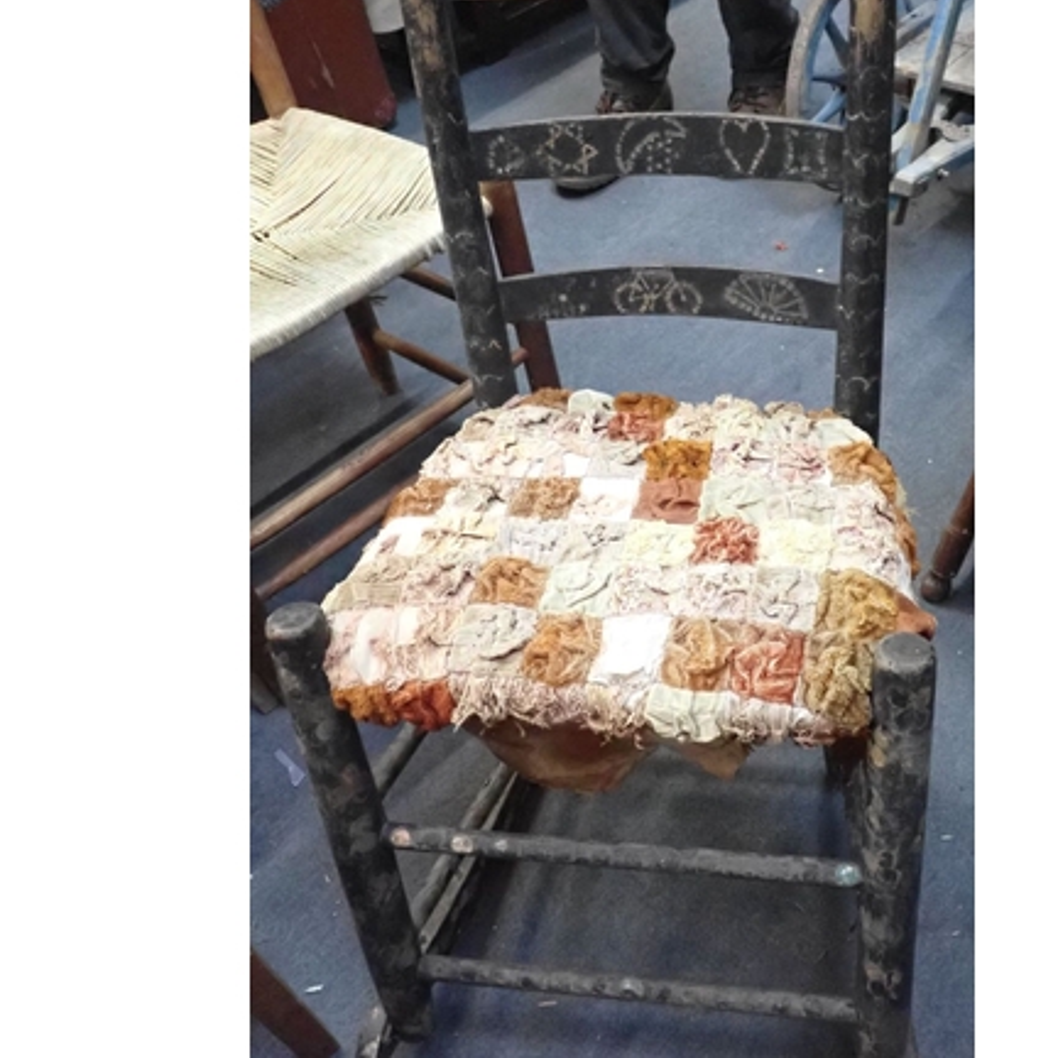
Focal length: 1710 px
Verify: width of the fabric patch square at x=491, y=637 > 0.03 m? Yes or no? Yes
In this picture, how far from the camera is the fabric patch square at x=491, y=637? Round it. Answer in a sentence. Relative to the camera, the fabric patch square at x=491, y=637 sits at a depth of 1.2 m.
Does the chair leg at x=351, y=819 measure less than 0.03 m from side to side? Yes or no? No
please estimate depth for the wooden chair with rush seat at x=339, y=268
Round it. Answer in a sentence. The distance between the lens and the wooden chair with rush seat at x=339, y=268 is 1.7 m.
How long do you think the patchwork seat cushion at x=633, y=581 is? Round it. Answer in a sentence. The overall length of the patchwork seat cushion at x=633, y=581 works out to 0.4 m.
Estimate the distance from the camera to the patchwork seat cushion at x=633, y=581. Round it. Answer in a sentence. The z-distance from the camera to the patchwork seat cushion at x=633, y=581 is 1.2 m.
